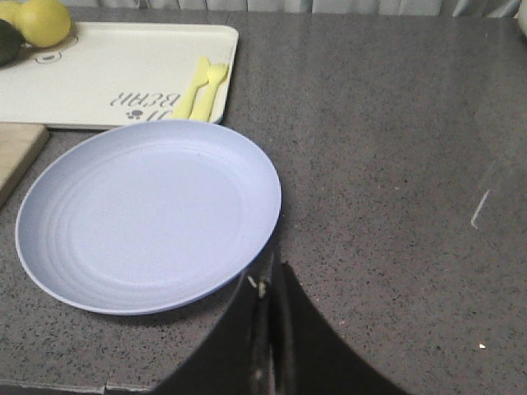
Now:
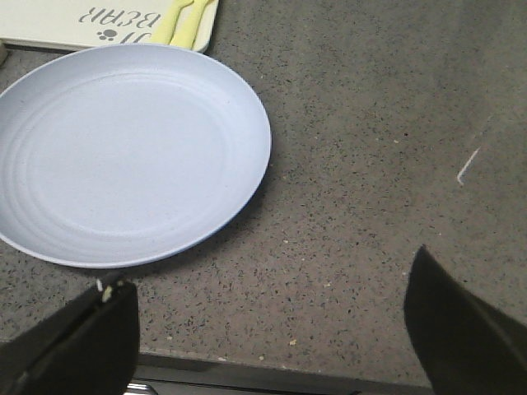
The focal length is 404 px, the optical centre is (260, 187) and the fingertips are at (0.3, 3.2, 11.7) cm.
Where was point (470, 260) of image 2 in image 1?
[477, 293]
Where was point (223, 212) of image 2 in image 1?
[241, 259]
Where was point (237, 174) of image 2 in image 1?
[252, 225]
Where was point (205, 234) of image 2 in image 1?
[225, 280]
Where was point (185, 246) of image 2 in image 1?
[208, 290]
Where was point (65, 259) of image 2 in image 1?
[103, 308]
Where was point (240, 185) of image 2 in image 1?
[255, 235]
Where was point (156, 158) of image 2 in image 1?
[179, 216]
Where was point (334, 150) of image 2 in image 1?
[340, 198]
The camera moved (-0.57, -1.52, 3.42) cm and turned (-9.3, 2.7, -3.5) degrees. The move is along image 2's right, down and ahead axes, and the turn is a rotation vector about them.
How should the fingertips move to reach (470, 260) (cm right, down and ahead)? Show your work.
Match in image 1: (477, 293)
Lens distortion: small
Corrected for the turn = (477, 293) rotated by (9.3, -2.7, 3.5) degrees = (442, 235)
Shift in x = 442 - 470 = -28 px
Pixels from centre = 442 - 260 = 182 px
Depth = (focal length × move right - pixels from centre × move ahead) / shift = (404 × (-0.57) - 182 × 3.42) / (-28) = (-230.28 - 622.44) / (-28) = -852.72 / (-28) = 30.5 cm
Right of the camera ≈ 15.7 cm
Down from the camera ≈ 5.4 cm
Offset = (right, down, depth) - fingertips = (15.7, 5.4, 30.5) - (0.3, 3.2, 11.7) = (15.4, 2.2, 18.8) cm
If I closed now, would that point be between the fingertips? no
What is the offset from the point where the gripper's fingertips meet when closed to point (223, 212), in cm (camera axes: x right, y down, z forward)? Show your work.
Match in image 1: (241, 259)
Lens distortion: small
Corrected for the turn = (241, 259) rotated by (9.3, -2.7, 3.5) degrees = (220, 191)
Shift in y = 191 - 212 = -21 px
Pixels from centre = 191 - 187 = 4 px
Depth = (focal length × move down - pixels from centre × move ahead) / shift = (404 × (-1.52) - 4 × 3.42) / (-21) = (-614.08 - 13.68) / (-21) = -627.76 / (-21) = 29.9 cm
Right of the camera = (x - centre x) × depth / focal length = (223 - 260) × 29.9 / 404 = -2.7 cm
Down from the camera = (y - centre y) × depth / focal length = (212 - 187) × 29.9 / 404 = 1.9 cm
Offset = (right, down, depth) - fingertips = (-2.7, 1.9, 29.9) - (0.3, 3.2, 11.7) = (-3.0, -1.3, 18.2) cm
If I closed now, would that point be between the fingertips? no
